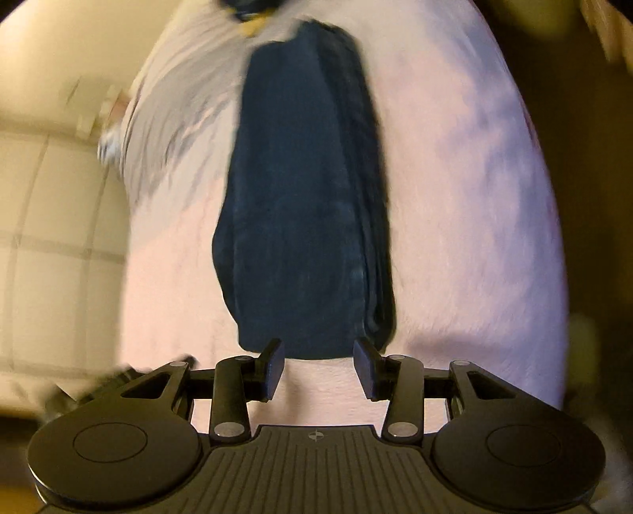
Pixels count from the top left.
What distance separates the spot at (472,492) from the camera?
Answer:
roughly 34 mm
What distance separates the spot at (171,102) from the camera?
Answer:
roughly 773 mm
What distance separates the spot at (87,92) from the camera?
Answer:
roughly 1231 mm
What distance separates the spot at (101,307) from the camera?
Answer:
roughly 1706 mm
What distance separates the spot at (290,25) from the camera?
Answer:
roughly 459 mm
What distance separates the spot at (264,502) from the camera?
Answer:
roughly 38 mm
